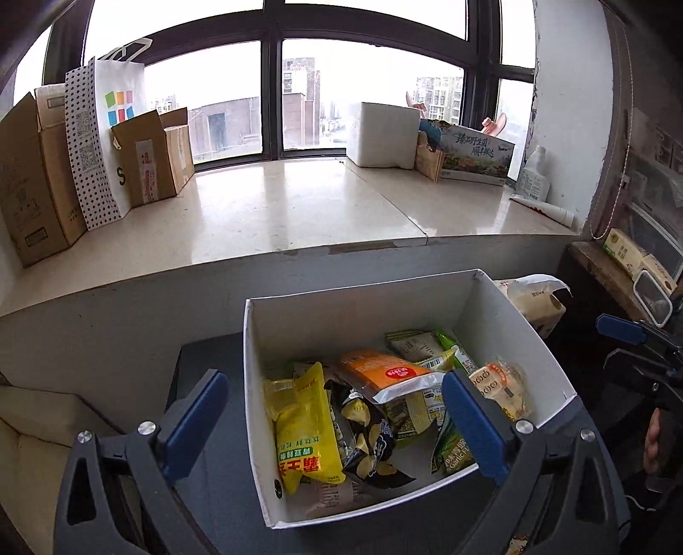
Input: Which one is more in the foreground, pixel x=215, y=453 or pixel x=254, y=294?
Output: Pixel x=215, y=453 is nearer.
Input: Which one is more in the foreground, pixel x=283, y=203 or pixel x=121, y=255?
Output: Pixel x=121, y=255 is nearer.
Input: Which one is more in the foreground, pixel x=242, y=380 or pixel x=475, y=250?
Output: Pixel x=242, y=380 is nearer.
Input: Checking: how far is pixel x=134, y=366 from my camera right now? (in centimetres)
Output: 34.5 cm or so.
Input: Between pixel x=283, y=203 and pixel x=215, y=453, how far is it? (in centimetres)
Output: The distance is about 38.3 cm.
